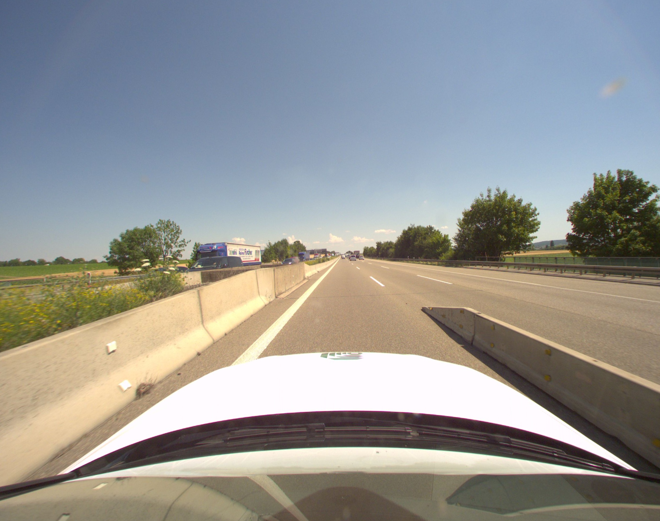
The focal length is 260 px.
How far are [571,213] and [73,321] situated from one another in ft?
119

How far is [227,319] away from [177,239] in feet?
132

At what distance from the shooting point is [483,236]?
31.6 m

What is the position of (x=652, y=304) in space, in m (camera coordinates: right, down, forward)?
(9.28, 1.25, 7.08)

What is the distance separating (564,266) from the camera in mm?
15525

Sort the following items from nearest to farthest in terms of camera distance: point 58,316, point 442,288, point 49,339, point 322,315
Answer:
point 49,339, point 58,316, point 322,315, point 442,288

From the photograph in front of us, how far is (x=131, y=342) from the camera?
312 centimetres

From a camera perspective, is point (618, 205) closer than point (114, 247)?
Yes

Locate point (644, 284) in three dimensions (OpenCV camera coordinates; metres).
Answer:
(13.95, 1.03, 10.94)

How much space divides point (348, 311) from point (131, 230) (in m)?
38.0

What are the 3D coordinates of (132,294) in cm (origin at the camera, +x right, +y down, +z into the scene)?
(-294, 50, 394)

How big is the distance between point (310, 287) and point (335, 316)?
6690 mm

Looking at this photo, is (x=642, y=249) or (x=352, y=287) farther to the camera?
(x=642, y=249)

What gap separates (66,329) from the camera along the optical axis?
2.99m

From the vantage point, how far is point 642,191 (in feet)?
68.2

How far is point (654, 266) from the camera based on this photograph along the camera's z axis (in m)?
11.9

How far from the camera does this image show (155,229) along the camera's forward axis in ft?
119

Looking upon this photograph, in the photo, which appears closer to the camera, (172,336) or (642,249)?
(172,336)

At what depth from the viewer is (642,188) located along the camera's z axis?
20873 millimetres

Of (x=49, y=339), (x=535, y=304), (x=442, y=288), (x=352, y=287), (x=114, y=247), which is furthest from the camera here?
(x=114, y=247)

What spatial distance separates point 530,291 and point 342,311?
8.08 meters

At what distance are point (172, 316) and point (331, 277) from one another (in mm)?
15406

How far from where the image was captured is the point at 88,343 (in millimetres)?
2631
